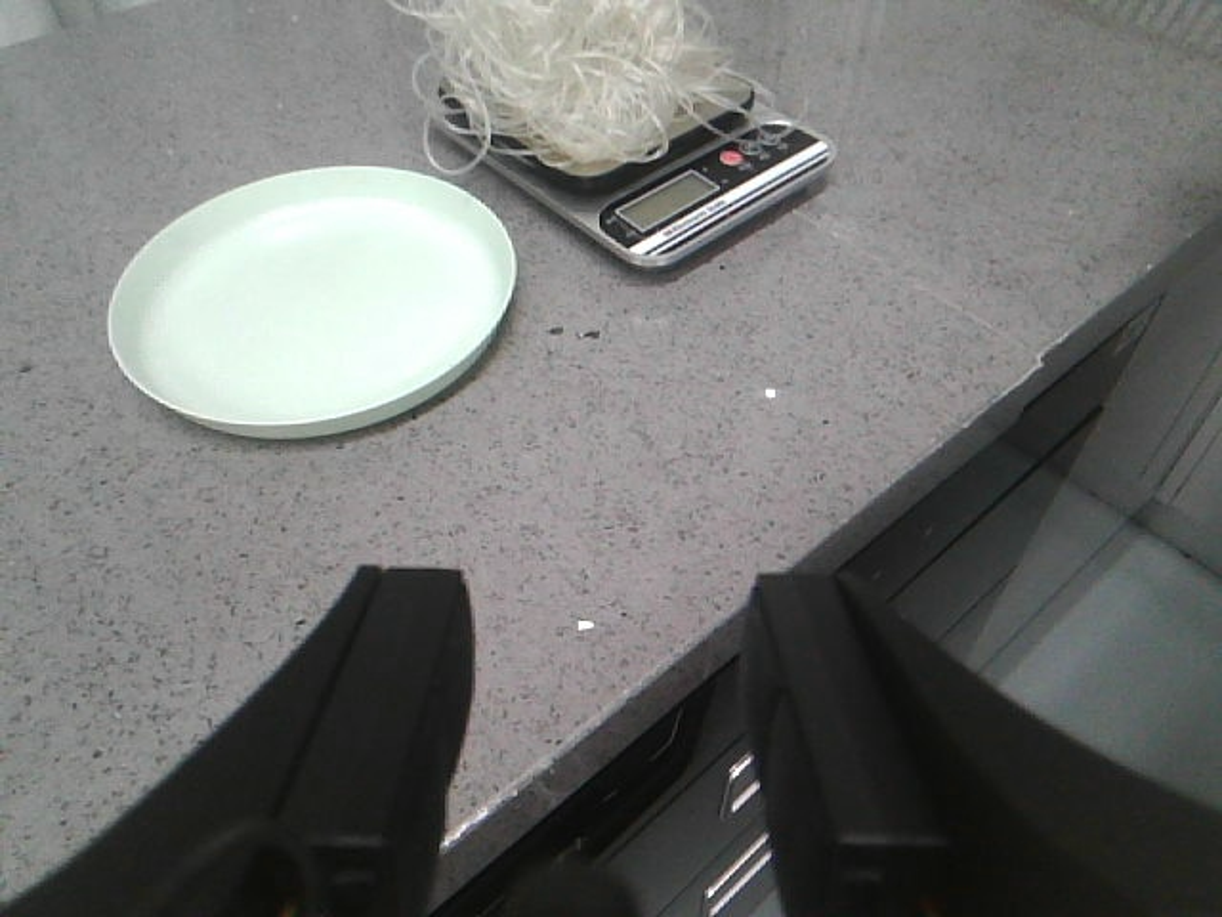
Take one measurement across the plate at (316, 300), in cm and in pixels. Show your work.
Physical span ≈ 17.9 cm
Edge pixels: (110, 332), (514, 274)
Span in the image = sqrt((514 - 110)^2 + (332 - 274)^2) = 408 px
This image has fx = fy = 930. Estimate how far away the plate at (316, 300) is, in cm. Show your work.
Distance from the camera = focal length * physical span / span in the image = 930 * 17.9 / 408 = 40.8 cm
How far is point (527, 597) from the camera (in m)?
0.344
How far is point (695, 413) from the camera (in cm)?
40.3
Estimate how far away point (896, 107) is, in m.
0.569
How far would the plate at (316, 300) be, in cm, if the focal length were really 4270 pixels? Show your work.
Distance from the camera = focal length * physical span / span in the image = 4270 * 17.9 / 408 = 187.3 cm
